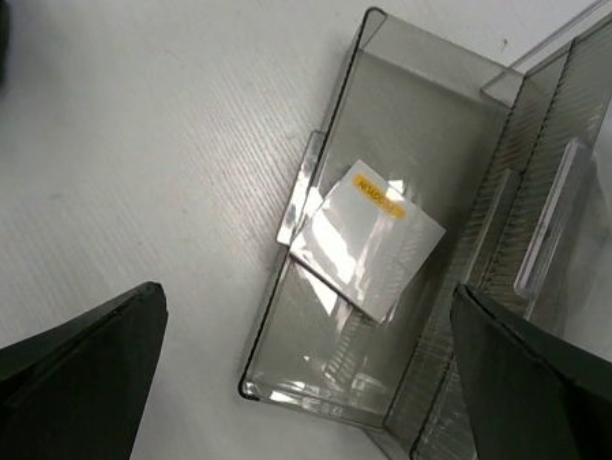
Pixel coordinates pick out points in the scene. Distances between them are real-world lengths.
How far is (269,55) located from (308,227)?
0.12 m

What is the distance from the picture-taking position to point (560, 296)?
22.6 cm

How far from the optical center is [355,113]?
36.9 centimetres

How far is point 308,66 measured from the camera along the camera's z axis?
367 mm

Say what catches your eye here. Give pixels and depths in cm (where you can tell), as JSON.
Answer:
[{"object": "pulled-out clear drawer", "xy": [291, 373]}, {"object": "white flat box", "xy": [364, 236], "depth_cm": 34.4}]

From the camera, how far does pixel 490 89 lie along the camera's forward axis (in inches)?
15.18

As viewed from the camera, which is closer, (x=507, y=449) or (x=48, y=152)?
(x=507, y=449)

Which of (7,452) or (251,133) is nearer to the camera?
(7,452)

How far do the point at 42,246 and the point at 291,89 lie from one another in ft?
0.61

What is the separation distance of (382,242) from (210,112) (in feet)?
0.46

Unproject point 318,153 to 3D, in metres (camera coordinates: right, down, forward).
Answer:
(0.009, -0.052, 0.363)

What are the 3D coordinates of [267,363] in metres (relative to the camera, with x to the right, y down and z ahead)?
(-0.024, 0.086, 0.345)

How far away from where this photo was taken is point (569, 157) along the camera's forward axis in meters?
0.22

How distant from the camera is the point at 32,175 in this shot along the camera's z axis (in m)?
0.34

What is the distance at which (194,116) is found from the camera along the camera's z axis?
35.2cm

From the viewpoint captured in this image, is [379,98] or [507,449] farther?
[379,98]

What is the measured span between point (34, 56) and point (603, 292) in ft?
1.14

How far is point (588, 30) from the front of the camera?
272 millimetres
